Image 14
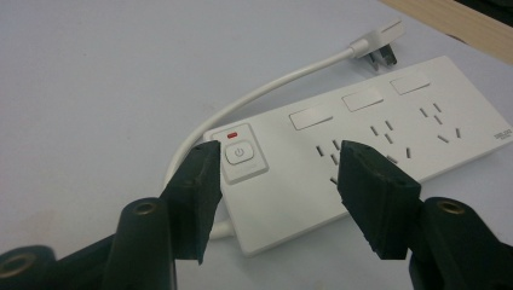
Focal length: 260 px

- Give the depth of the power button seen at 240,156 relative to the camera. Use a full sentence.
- As far as I can tell, the power button seen at 240,156 is 0.171m from the camera.
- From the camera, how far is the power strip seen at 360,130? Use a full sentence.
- In this image, the depth of the power strip seen at 360,130 is roughly 0.184m.
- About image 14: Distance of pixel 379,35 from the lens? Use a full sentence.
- Pixel 379,35 lies at roughly 0.211m from the camera.
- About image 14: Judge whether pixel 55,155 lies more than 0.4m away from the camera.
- No
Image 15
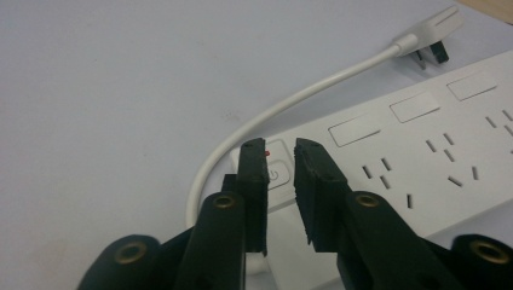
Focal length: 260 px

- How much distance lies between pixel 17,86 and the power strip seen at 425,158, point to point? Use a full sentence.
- distance from pixel 17,86 to the power strip seen at 425,158 is roughly 0.300m
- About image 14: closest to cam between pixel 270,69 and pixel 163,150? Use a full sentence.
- Weighing pixel 270,69 against pixel 163,150 for camera distance, the nearer is pixel 163,150.
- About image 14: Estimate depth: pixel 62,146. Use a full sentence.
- The range from the camera to pixel 62,146 is 0.198m.
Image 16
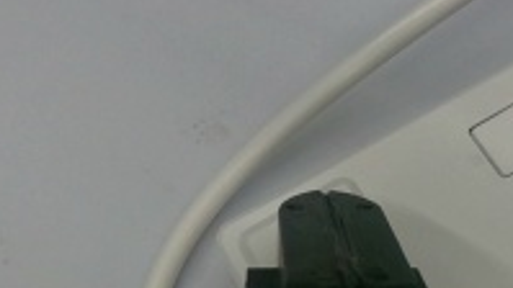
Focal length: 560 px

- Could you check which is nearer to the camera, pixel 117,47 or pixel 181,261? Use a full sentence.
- Looking at pixel 117,47 and pixel 181,261, what sits nearer the lens is pixel 181,261.
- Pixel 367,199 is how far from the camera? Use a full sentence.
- The camera sees pixel 367,199 at a depth of 0.116m.
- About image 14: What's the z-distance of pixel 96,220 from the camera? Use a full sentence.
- Pixel 96,220 lies at roughly 0.177m from the camera.
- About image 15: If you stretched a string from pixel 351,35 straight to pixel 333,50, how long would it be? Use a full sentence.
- The distance from pixel 351,35 to pixel 333,50 is 0.023m.
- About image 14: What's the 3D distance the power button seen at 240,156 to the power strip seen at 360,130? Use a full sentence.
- A string stretched from the power button seen at 240,156 to the power strip seen at 360,130 would measure 0.086m.
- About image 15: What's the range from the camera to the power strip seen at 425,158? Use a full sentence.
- The scene depth at the power strip seen at 425,158 is 0.153m.
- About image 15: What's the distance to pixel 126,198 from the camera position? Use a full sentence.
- Along the camera's viewing axis, pixel 126,198 is 0.172m out.
